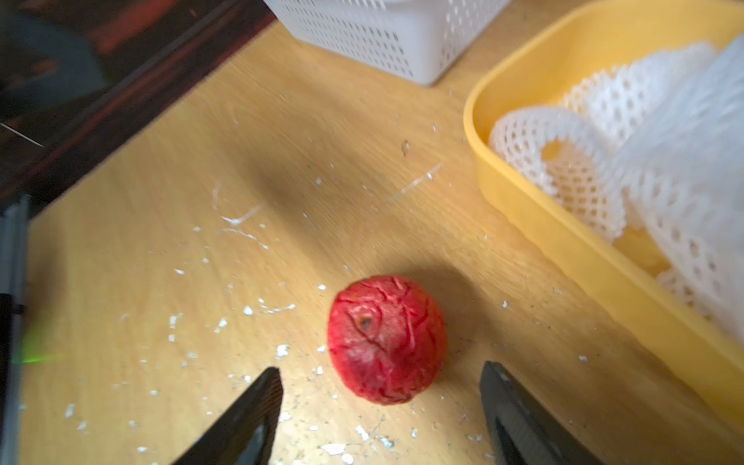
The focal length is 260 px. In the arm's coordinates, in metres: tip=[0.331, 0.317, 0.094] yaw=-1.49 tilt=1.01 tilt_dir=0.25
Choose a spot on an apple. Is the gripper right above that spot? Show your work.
Apple: pixel (386, 343)
Spot straight below the gripper: (395, 381)
Error right in the image ≈ -0.003 m
Error up in the image ≈ 0.014 m
Image right, in the arm's axes = (cos(yaw), sin(yaw)) = (cos(-1.49), sin(-1.49)) = (0.081, -0.997)
Image up, in the arm's axes = (-sin(yaw), cos(yaw)) = (0.997, 0.081)
Move = error right × image right + error up × image up = -0.003 × (0.081, -0.997) + 0.014 × (0.997, 0.081) = (0.014, 0.004) m
Target = tip + move = (0.331, 0.317) + (0.014, 0.004) = (0.345, 0.321) m
Distance to move = √(0.014² + 0.004²) = 0.015 m
Lined up (within 0.02 m)? 0.015 < 0.02, so yes
